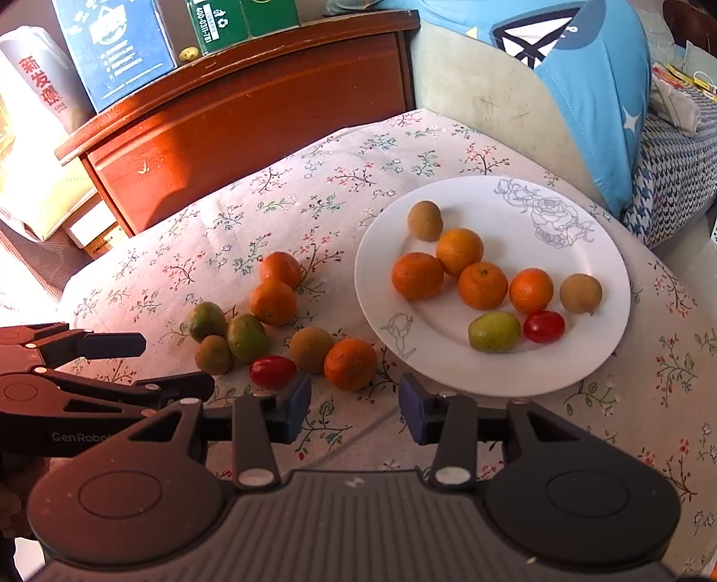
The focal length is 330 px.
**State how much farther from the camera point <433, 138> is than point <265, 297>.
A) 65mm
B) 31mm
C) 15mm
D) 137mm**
D

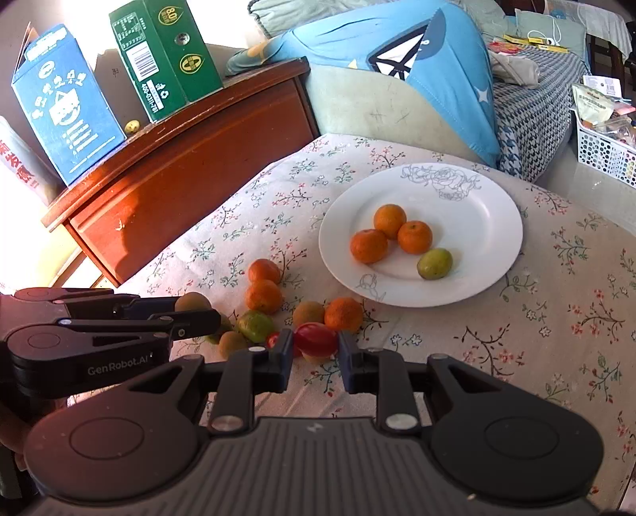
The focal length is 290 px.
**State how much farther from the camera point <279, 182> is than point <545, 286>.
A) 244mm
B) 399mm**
A

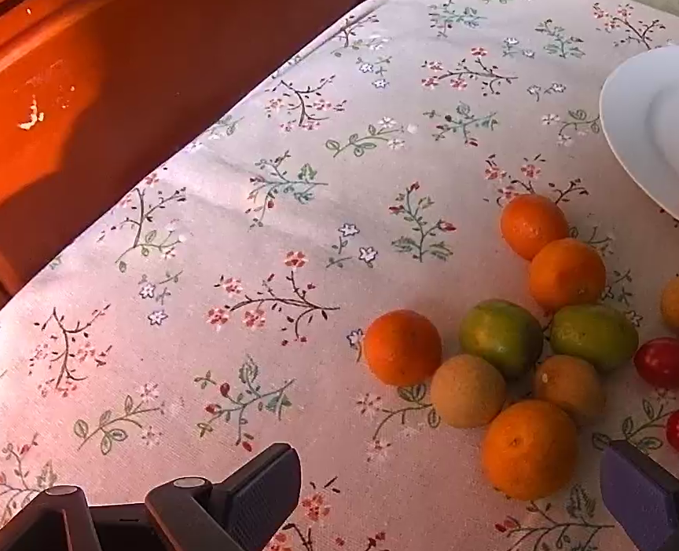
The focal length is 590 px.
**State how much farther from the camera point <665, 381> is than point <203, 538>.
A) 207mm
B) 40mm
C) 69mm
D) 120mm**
D

